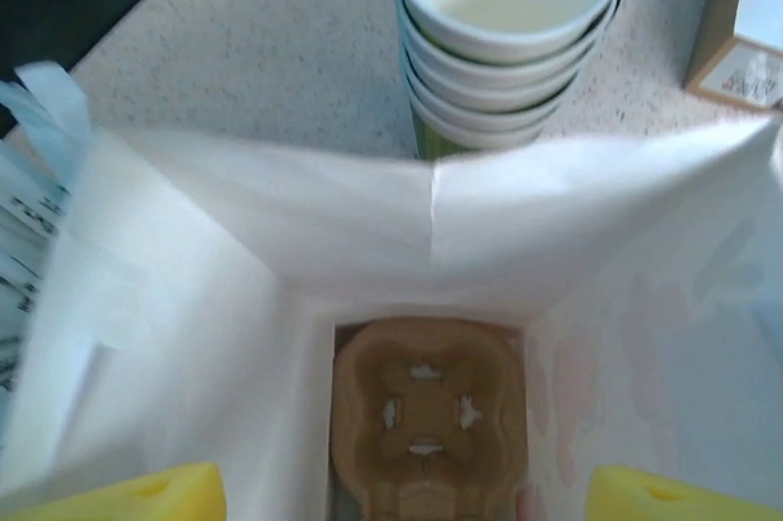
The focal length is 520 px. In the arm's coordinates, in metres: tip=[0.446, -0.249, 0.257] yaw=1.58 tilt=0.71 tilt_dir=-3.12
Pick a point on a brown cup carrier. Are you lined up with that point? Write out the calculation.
Brown cup carrier: pixel (430, 447)
Going straight down, the gripper lands at: (410, 446)
Offset right in the image ≈ 0.012 m
Offset up in the image ≈ 0.000 m
Image right, in the arm's axes = (cos(yaw), sin(yaw)) = (cos(1.58), sin(1.58)) = (-0.009, 1.000)
Image up, in the arm's axes = (-sin(yaw), cos(yaw)) = (-1.000, -0.009)
Move = offset right · image right + offset up · image up = 0.012 · (-0.009, 1.000) + 0.000 · (-1.000, -0.009) = (0.000, 0.012) m
Goal = tip + move = (0.446, -0.249) + (0.000, 0.012) = (0.446, -0.237) m
Length of the move = √(0.000² + 0.012²) = 0.012 m
Lined up (within 0.02 m)? 0.012 < 0.02, so yes
